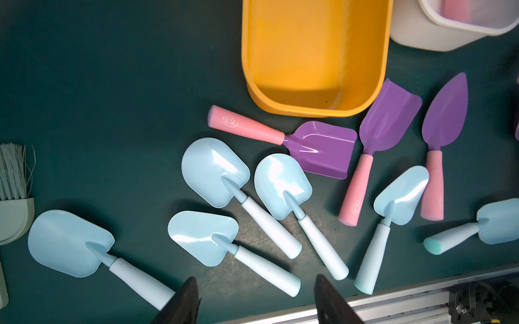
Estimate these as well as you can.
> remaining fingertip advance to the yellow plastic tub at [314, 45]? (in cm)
23.9 centimetres.
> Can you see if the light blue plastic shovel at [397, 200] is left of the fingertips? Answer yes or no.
No.
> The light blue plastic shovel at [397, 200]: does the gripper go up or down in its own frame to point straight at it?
Down.
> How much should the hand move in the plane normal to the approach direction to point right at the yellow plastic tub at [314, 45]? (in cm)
Right 8.1 centimetres, then up 12.0 centimetres.
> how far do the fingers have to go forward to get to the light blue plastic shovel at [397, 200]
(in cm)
17.8 centimetres.
